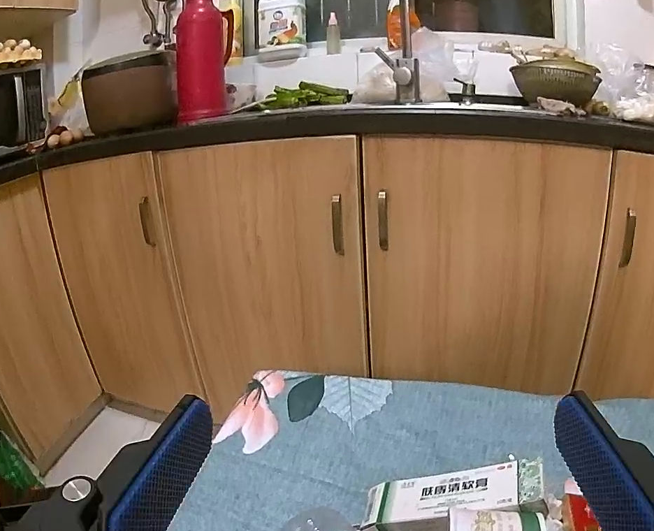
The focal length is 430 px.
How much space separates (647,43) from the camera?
850 millimetres

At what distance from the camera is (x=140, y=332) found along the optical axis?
39.09 inches

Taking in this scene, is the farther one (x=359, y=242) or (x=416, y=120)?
(x=359, y=242)

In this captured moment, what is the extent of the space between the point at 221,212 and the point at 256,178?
0.101 meters

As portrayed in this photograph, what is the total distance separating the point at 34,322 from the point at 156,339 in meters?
0.359

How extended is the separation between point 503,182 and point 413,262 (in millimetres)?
209

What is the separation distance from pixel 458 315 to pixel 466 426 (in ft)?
1.078

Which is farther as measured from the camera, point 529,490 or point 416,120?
point 416,120

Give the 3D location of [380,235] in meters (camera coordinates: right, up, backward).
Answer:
(0.091, 0.052, -0.731)

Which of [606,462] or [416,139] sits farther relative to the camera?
[416,139]

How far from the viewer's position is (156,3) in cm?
120.3

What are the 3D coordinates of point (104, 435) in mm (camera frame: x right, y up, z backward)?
(-680, -488, -1085)

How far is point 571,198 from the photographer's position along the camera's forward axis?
0.615 metres

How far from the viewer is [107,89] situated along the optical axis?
0.894 meters

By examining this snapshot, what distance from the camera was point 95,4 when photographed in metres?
1.255

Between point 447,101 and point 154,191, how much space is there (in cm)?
73.5

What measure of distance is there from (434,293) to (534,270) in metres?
0.183

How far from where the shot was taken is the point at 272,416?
0.495 m

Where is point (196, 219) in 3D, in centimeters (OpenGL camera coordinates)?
(-25.9, 9.2, -82.0)

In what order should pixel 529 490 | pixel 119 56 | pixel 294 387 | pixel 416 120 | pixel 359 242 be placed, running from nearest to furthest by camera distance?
pixel 529 490 < pixel 294 387 < pixel 416 120 < pixel 359 242 < pixel 119 56

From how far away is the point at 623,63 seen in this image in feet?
2.695

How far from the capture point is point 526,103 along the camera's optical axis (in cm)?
95.2

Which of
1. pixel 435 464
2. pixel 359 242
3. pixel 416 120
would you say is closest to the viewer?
pixel 435 464
